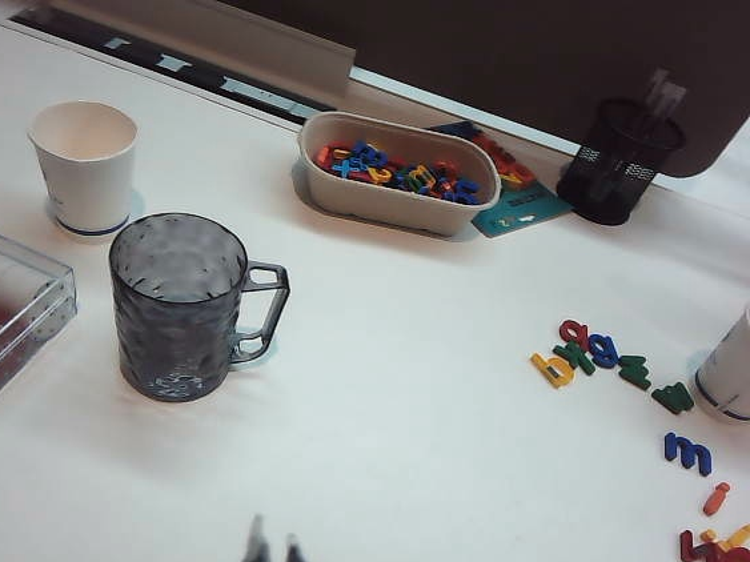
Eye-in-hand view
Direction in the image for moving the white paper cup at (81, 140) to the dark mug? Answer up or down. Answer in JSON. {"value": "down"}
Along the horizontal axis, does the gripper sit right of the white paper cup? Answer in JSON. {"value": true}
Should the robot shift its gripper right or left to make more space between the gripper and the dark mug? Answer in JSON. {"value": "right"}
